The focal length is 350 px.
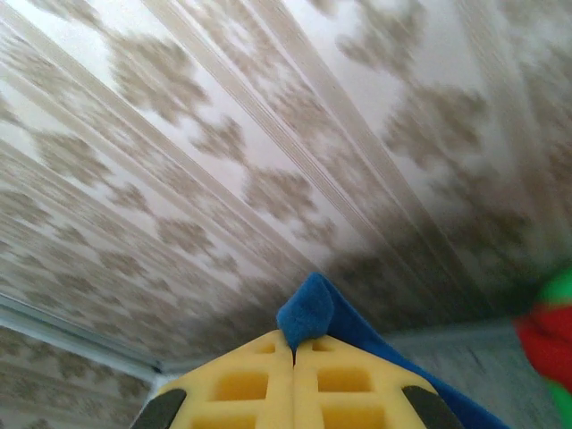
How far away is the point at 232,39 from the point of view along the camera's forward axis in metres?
0.212

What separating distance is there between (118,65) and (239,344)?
54.1 cm

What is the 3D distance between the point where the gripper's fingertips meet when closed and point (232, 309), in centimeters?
46.1

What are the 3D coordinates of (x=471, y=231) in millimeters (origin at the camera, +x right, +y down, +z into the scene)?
(165, 16, 314)

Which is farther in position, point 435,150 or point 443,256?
point 443,256

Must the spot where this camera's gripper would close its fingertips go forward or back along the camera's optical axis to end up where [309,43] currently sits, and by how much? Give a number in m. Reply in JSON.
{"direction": "forward", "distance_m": 0.114}

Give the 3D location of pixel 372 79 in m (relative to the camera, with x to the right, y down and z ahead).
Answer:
(0.053, -0.085, 0.218)

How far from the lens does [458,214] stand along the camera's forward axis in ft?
0.982

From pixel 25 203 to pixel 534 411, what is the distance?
58.7cm

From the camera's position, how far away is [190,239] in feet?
1.300

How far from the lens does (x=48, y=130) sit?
0.297 meters

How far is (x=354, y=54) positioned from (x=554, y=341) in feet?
0.879

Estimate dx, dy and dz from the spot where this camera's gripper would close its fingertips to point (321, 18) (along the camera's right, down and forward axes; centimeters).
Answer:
(1.7, -14.6, 10.2)

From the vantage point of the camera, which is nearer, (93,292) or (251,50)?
(251,50)

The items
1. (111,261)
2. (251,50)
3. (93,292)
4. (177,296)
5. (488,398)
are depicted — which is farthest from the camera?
(93,292)

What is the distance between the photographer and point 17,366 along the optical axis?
2.119 ft

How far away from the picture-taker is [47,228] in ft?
1.409

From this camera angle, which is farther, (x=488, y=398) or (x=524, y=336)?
(x=488, y=398)

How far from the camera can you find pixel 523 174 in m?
0.256

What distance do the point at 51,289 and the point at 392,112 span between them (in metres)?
0.622

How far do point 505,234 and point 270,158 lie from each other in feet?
0.720

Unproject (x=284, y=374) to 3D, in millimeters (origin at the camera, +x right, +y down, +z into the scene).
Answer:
(-1, 31, 68)

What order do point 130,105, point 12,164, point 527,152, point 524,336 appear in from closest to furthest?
point 527,152
point 130,105
point 524,336
point 12,164

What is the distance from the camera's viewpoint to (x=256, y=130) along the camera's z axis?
264mm

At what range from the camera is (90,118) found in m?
0.280

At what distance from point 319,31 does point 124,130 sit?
17.8cm

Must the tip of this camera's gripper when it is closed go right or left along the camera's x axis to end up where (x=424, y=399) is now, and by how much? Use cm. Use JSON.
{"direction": "right", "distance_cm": 2.2}
